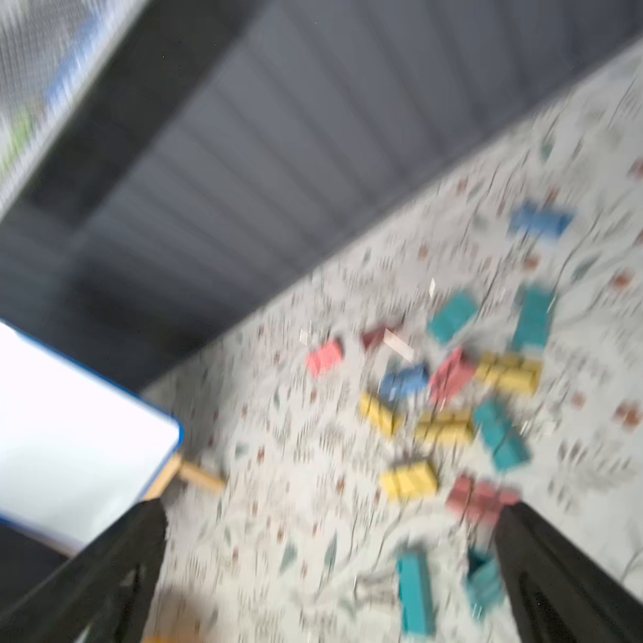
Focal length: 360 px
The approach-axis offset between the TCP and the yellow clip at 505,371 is 21.2 cm.
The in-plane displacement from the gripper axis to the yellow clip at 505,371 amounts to 15.5 cm to the right and 10.2 cm down.
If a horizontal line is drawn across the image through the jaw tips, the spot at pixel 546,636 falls below it.
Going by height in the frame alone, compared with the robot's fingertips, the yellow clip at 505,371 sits higher.
